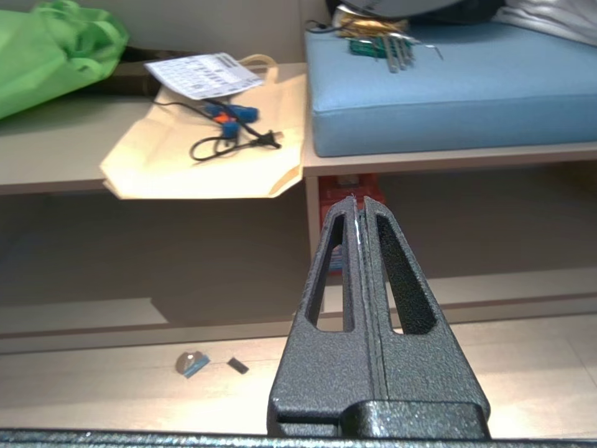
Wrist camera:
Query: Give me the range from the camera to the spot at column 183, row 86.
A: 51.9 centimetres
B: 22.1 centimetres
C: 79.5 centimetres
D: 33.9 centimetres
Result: C
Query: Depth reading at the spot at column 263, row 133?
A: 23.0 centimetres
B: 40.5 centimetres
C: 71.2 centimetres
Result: C
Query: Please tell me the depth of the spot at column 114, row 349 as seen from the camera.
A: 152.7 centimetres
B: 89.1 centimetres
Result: B
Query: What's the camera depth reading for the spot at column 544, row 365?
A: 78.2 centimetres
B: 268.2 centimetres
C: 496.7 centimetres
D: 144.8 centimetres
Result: A
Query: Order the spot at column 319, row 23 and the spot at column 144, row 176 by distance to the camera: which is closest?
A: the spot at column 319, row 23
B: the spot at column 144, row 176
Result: B
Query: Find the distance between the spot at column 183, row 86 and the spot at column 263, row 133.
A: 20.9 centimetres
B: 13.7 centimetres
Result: A
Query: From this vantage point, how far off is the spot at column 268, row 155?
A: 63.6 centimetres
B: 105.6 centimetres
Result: A
